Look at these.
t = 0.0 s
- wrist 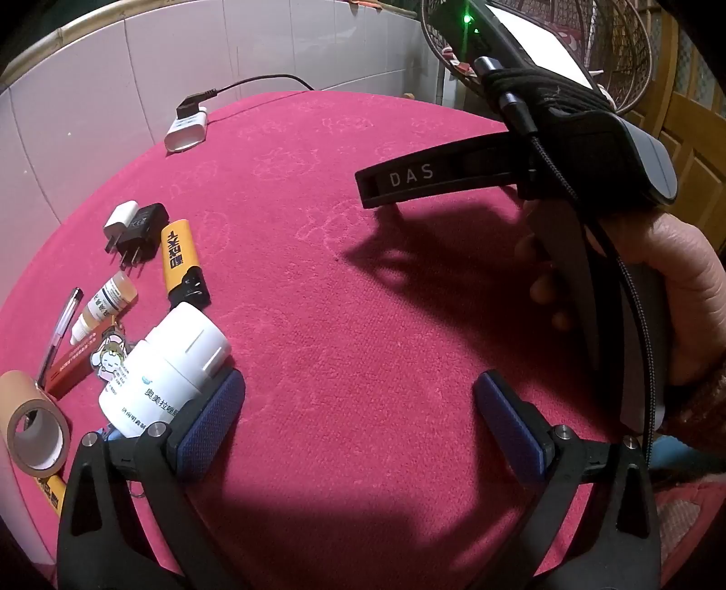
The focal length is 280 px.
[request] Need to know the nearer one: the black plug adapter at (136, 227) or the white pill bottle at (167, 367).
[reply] white pill bottle
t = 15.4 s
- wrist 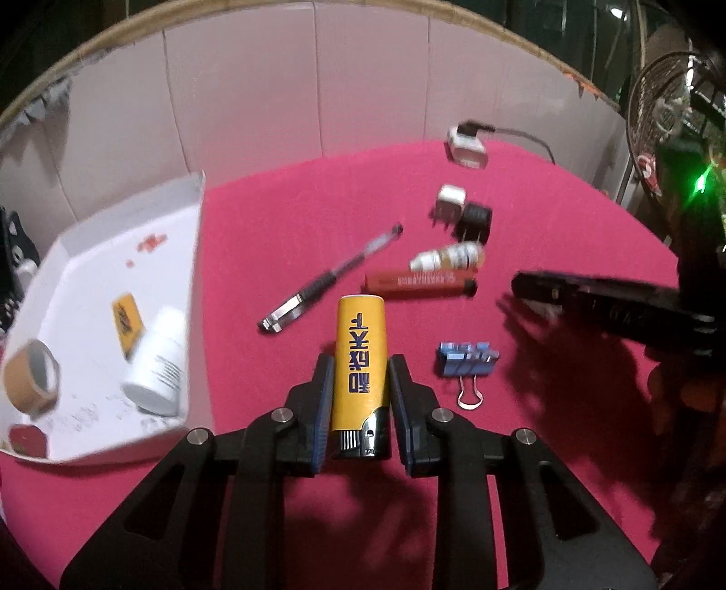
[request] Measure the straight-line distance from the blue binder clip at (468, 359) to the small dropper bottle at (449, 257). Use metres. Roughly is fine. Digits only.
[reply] 0.08
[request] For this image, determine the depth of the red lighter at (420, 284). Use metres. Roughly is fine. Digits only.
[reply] 0.19
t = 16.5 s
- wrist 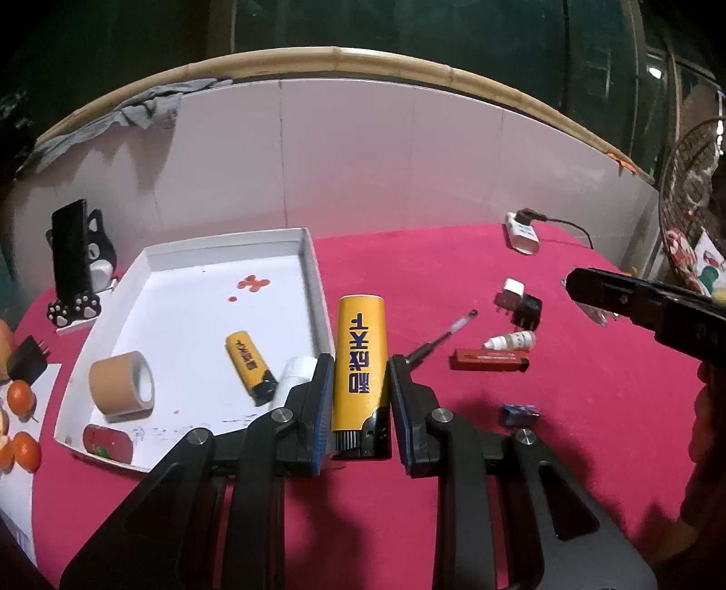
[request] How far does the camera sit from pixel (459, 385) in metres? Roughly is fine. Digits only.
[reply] 0.23
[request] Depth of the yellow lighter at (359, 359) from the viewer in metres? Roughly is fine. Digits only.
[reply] 0.12
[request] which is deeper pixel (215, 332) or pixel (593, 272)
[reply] pixel (215, 332)
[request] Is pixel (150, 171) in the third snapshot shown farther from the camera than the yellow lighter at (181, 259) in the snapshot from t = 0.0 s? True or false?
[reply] true
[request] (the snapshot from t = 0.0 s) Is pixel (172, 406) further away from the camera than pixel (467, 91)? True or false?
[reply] false
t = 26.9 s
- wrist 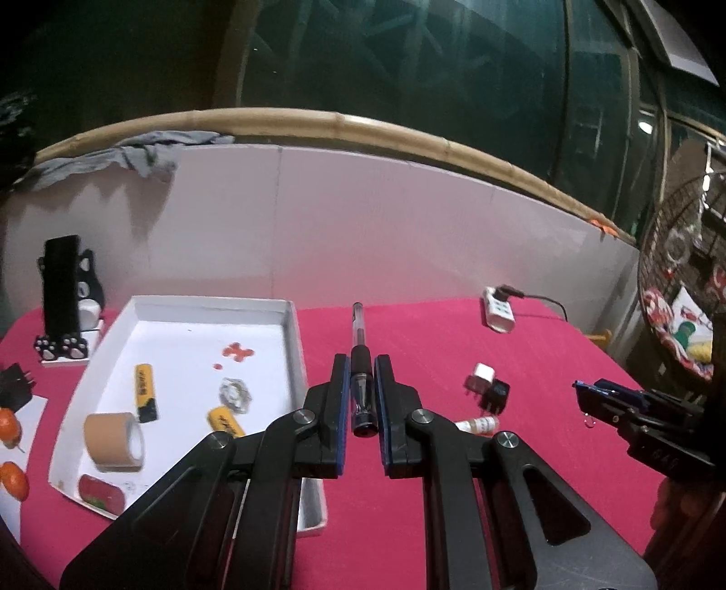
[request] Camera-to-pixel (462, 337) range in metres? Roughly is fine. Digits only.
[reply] 0.45
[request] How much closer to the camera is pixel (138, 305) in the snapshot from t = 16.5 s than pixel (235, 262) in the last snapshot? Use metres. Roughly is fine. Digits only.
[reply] 0.10
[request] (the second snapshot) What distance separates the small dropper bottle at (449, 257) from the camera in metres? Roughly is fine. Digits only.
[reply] 0.20
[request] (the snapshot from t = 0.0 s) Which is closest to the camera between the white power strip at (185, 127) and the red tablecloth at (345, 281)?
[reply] red tablecloth
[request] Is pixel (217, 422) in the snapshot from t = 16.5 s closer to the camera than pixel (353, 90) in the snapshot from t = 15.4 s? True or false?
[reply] true
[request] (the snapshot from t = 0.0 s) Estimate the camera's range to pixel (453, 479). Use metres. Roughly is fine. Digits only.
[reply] 0.09
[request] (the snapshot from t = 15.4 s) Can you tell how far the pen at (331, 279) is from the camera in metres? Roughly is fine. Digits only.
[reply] 0.20
